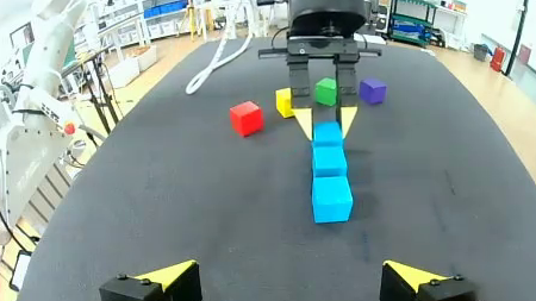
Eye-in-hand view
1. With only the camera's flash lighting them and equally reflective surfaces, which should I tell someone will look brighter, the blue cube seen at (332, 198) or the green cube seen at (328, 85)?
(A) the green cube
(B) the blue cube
B
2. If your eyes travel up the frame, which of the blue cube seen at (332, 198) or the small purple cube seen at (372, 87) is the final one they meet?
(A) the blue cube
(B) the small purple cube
B
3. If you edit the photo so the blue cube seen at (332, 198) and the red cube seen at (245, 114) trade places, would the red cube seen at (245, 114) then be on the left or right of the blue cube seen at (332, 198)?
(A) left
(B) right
B
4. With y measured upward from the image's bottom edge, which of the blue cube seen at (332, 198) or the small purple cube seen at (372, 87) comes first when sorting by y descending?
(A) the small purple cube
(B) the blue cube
A
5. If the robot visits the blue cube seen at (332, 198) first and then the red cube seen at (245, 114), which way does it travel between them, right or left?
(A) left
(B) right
A
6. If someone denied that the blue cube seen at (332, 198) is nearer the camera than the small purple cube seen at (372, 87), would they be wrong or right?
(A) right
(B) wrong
B
